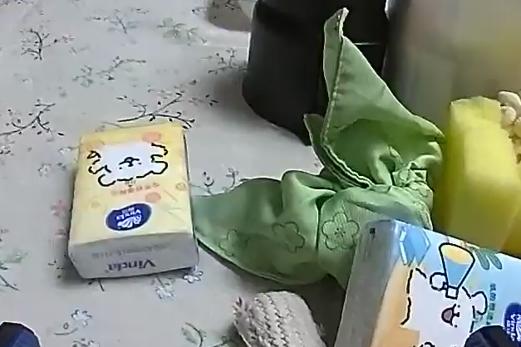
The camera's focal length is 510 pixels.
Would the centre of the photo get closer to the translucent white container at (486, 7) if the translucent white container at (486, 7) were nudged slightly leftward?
yes
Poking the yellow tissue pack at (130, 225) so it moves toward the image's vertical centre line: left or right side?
left
